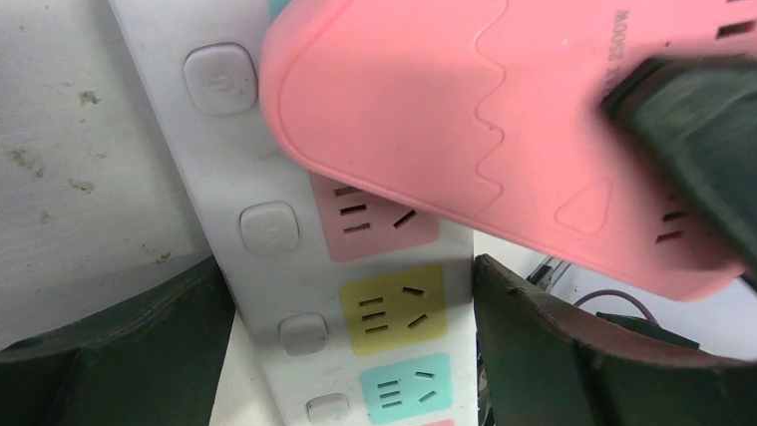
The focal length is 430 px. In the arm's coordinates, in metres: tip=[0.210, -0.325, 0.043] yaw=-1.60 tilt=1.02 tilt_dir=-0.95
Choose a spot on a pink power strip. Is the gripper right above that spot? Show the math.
Pink power strip: at (442, 69)
Spot straight below the gripper: (352, 261)
Gap right in the image ~ -0.035 m (measured parallel to the ground, though from here the point appears right of the landing spot)
Gap up in the image ~ 0.065 m
Image right, in the arm's axes = (cos(yaw), sin(yaw)) = (cos(-1.60), sin(-1.60)) = (-0.029, -1.000)
Image up, in the arm's axes = (-sin(yaw), cos(yaw)) = (1.000, -0.029)
Move = gap right * image right + gap up * image up = -0.035 * (-0.029, -1.000) + 0.065 * (1.000, -0.029) = (0.066, 0.033) m
Goal = tip + move = (0.210, -0.325) + (0.066, 0.033) = (0.276, -0.292) m
Length of the move = sqrt(0.066**2 + 0.033**2) = 0.074 m
Lined up (within 0.02 m)? 0.074 >= 0.02, so no
